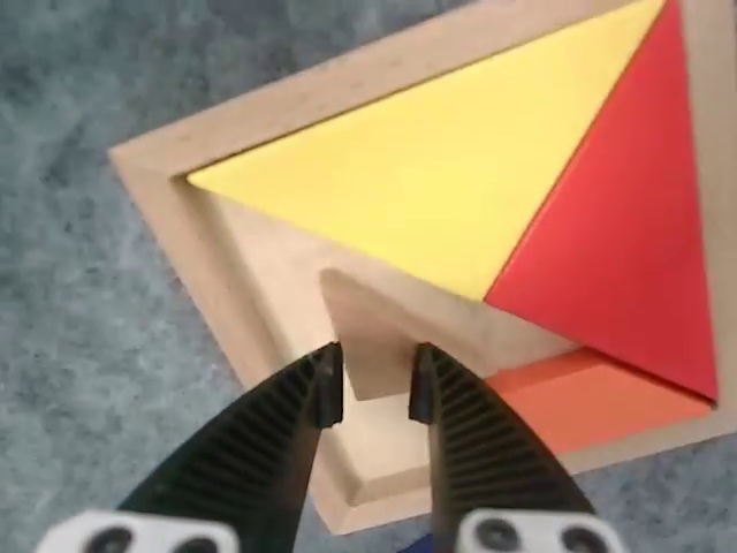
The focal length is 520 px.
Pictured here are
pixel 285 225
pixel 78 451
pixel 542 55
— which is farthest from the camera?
pixel 78 451

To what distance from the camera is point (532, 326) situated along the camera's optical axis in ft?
0.44

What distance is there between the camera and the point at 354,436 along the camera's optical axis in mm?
148

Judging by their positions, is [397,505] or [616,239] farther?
[397,505]

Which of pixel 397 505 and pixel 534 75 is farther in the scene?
pixel 397 505

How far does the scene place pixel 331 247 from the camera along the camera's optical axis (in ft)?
0.41

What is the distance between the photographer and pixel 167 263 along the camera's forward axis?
12.9cm

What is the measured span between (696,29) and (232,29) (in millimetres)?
91

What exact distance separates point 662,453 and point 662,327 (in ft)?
0.17

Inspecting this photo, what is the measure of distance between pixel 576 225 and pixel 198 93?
3.44 inches

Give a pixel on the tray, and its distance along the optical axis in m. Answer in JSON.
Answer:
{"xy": [230, 127], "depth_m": 0.107}

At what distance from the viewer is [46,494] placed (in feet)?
0.53

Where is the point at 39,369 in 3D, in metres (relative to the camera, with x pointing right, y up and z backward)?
(-0.087, -0.026, -0.141)

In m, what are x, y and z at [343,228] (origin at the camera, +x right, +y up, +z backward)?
(-0.004, 0.009, -0.114)

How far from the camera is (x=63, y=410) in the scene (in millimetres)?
147

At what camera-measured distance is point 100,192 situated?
0.12 meters

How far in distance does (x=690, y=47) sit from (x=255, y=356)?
11.7 cm

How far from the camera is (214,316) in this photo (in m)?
0.13
